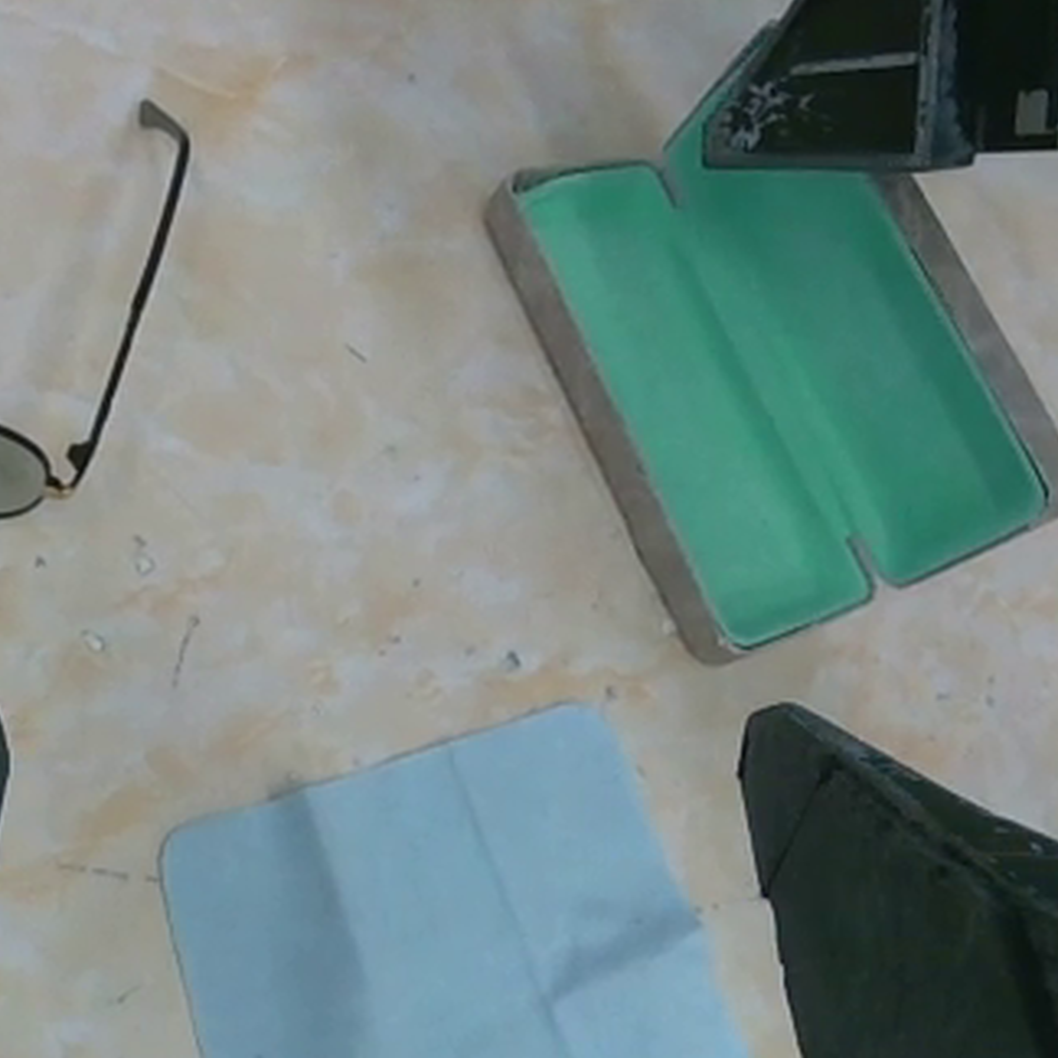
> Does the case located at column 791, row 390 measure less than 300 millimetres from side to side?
Yes.
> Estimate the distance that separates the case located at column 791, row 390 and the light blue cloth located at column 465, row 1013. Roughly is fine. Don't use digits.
Two hundred three millimetres.
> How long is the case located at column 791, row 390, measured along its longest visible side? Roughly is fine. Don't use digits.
One hundred fifty-four millimetres.
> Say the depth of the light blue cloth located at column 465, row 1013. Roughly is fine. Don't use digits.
Three hundred two millimetres.
